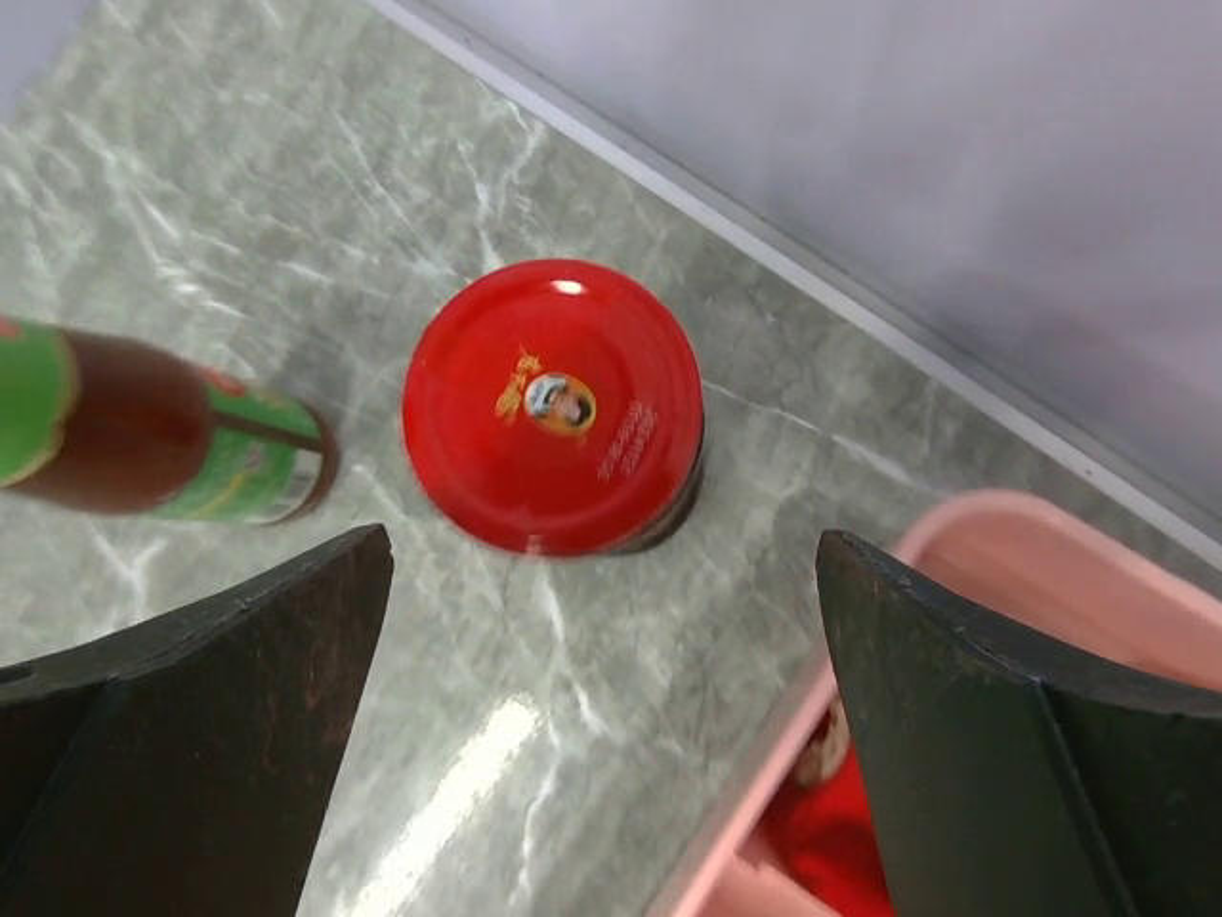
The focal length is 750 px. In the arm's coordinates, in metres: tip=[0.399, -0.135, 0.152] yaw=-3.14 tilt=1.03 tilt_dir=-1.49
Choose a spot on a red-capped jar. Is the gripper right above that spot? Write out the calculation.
Red-capped jar: at (554, 407)
Going straight down, the gripper lands at: (604, 548)
Error right in the image ≈ -0.010 m
Error up in the image ≈ 0.029 m
Image right, in the arm's axes = (cos(yaw), sin(yaw)) = (cos(-3.14), sin(-3.14)) = (-1.000, -0.002)
Image up, in the arm's axes = (-sin(yaw), cos(yaw)) = (0.002, -1.000)
Move = error right × image right + error up × image up = -0.010 × (-1.000, -0.002) + 0.029 × (0.002, -1.000) = (0.010, -0.029) m
Goal = tip + move = (0.399, -0.135) + (0.010, -0.029) = (0.409, -0.164) m
Length of the move = √(0.010² + (-0.029)²) = 0.031 m
Lined up (within 0.02 m)? 0.031 ≥ 0.02, so no
